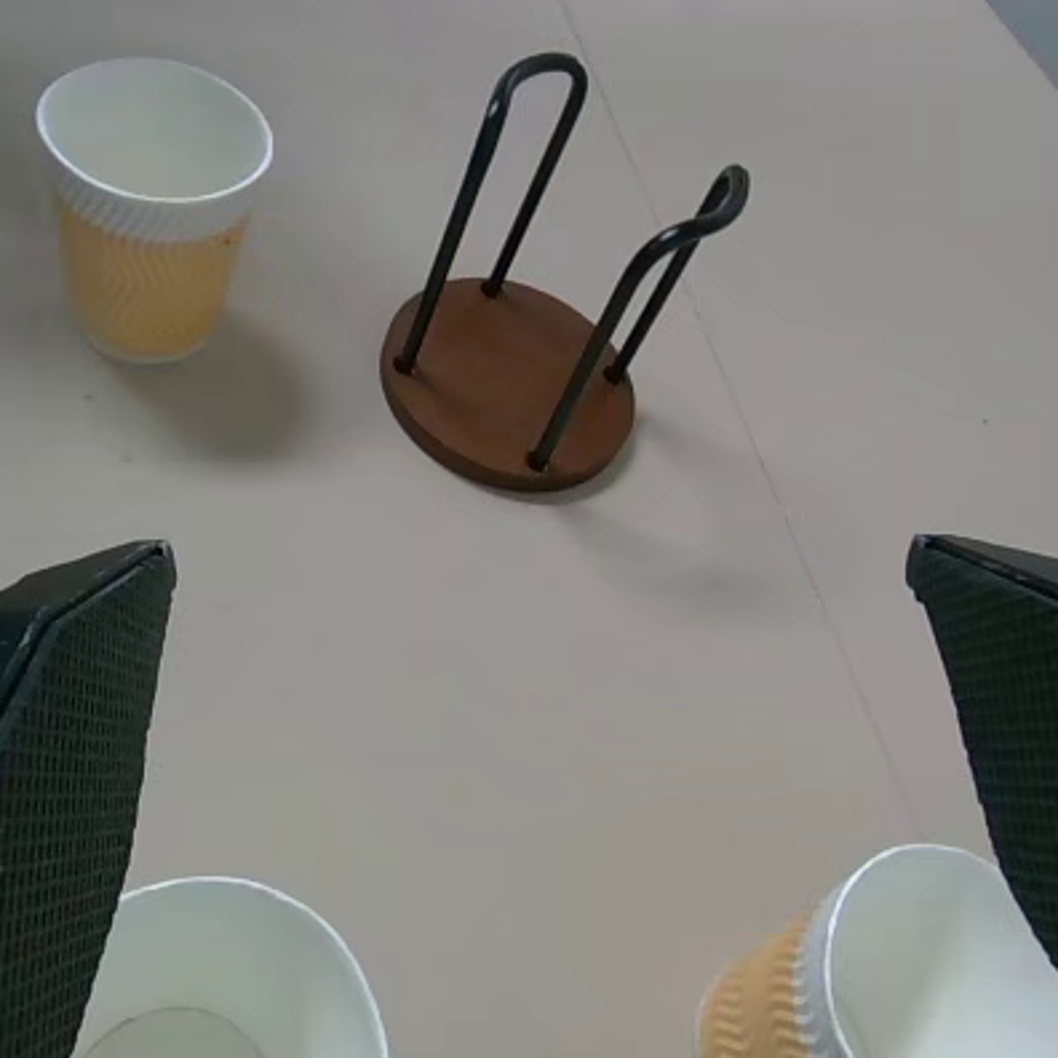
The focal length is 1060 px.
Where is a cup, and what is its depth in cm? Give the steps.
Pixel: (156, 148)
Opposite edges: (141, 60), (195, 349)
Size in the image = sqrt((195 - 141)^2 + (349 - 60)^2) = 294 px
True size: about 9.8 cm
Depth = focal length * true size / size in the image = 1060 * 9.8 / 294 = 35.3 cm
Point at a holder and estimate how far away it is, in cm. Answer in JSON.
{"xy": [482, 407], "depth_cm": 40.0}
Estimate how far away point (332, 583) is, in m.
0.347
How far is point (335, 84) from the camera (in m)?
0.496
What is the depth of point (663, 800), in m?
0.337
